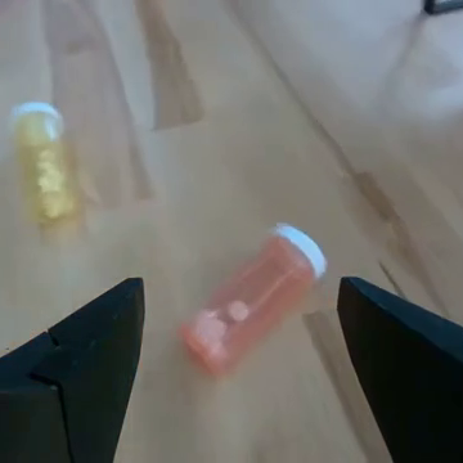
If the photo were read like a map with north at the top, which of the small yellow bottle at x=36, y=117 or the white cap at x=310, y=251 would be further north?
The small yellow bottle
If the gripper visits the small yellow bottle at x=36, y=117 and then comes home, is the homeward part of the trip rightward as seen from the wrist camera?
Yes
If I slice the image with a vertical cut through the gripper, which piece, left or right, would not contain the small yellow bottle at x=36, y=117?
Right
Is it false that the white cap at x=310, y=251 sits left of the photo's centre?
Yes
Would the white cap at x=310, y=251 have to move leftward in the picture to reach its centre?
Yes
